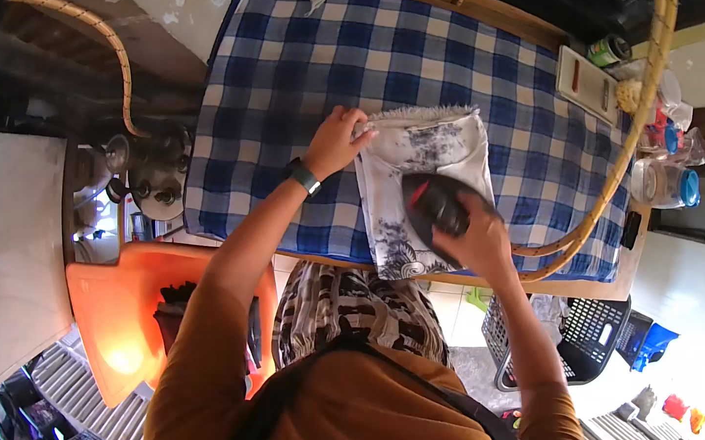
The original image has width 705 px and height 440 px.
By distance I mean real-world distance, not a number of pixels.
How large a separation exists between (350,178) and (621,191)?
2.232 feet

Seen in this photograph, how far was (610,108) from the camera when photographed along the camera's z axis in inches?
19.65

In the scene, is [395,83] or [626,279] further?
[626,279]

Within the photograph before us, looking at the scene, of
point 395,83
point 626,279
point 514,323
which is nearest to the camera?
point 514,323

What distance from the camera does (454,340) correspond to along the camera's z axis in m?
1.368

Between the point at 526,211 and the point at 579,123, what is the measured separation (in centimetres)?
25.8

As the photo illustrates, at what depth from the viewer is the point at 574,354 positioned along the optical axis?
85.8 centimetres

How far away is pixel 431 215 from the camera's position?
0.379 metres

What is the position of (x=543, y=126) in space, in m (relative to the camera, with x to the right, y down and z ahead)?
(0.392, -0.203, 0.521)

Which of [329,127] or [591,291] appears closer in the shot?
[329,127]

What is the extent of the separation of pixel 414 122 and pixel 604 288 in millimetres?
699

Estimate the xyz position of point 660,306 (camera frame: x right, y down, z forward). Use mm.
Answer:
(1923, 562, 1106)

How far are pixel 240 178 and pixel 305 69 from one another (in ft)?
0.745

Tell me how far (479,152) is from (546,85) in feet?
0.795

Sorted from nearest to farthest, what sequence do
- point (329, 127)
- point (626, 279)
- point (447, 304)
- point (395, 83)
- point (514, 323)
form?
point (514, 323) → point (329, 127) → point (395, 83) → point (626, 279) → point (447, 304)

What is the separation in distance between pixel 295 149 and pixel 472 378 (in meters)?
1.513

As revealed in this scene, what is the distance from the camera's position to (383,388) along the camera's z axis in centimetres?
20.6

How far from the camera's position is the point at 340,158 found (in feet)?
1.465

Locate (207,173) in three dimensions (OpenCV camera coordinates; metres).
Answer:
(-0.279, -0.087, 0.525)

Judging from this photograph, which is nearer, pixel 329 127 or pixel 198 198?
pixel 329 127

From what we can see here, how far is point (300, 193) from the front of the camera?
1.338 ft

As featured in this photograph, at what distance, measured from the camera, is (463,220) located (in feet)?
1.283

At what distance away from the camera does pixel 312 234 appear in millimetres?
530
